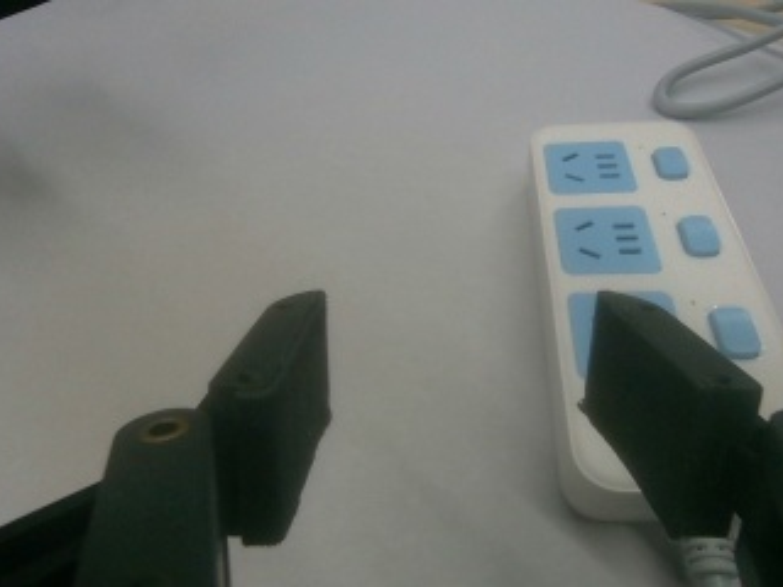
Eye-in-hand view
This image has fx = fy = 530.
### The length of the small blue switch at x=732, y=324 is what? In centimeters, please. Number only.
1.8

### distance camera the top switch at x=666, y=157
In centimeters, please. Number only.
21.8

### Hey, how wide's the small blue switch at x=732, y=324? In centimeters, please. Number only.
1.2

